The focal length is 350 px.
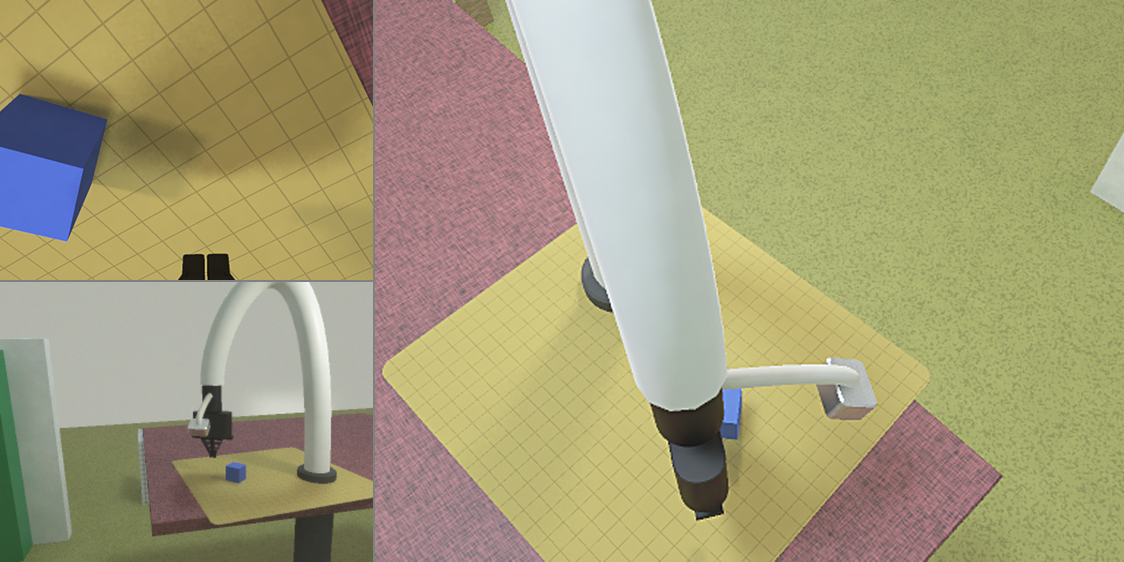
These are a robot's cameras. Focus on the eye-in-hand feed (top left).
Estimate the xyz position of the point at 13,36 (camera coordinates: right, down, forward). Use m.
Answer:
(-0.067, -0.040, 0.139)

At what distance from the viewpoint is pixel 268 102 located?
15.0 centimetres

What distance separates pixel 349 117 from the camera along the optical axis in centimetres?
15.2

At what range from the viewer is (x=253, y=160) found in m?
0.165

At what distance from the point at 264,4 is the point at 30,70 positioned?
9.8cm

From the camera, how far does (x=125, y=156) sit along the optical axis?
16.6 cm

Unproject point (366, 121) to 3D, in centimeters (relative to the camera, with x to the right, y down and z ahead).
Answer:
(8.1, -0.8, 15.3)

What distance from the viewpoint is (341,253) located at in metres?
0.196

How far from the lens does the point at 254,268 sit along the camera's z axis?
0.669 ft

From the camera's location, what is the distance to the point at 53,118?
0.472 ft

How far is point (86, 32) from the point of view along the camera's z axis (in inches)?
5.40

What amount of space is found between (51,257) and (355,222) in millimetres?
169

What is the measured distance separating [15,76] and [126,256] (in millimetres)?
112

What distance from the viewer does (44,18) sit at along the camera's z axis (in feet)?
0.443

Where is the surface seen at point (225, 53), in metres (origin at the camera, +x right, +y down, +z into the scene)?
(0.016, -0.035, 0.139)
